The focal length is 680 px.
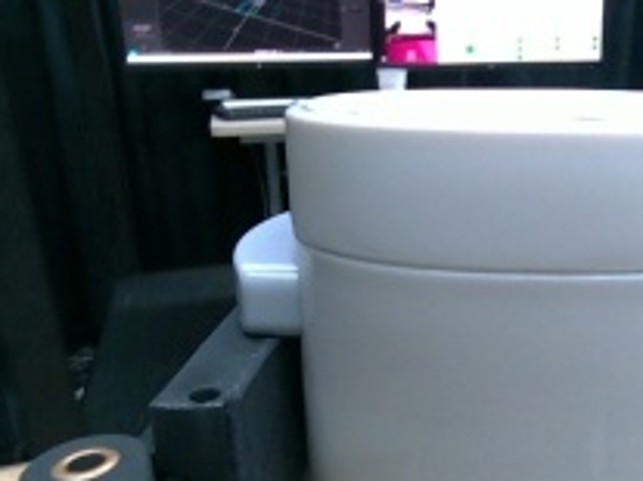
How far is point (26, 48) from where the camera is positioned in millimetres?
1796

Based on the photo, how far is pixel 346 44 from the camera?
1.778 m

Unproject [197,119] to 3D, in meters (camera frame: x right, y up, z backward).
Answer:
(-0.313, 0.314, -1.893)

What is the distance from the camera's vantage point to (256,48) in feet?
5.722

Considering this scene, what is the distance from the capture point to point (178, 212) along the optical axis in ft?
6.382

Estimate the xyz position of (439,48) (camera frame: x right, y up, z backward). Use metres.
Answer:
(0.313, 0.505, -1.783)

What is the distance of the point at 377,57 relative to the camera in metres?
1.772

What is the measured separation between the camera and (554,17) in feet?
5.888

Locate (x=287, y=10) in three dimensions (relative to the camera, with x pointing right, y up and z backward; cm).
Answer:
(-7.4, 55.9, -173.7)

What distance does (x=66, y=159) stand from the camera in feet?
6.114

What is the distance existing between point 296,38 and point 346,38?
0.410 feet

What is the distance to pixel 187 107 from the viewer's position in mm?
1882

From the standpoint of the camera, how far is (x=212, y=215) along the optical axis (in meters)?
1.960
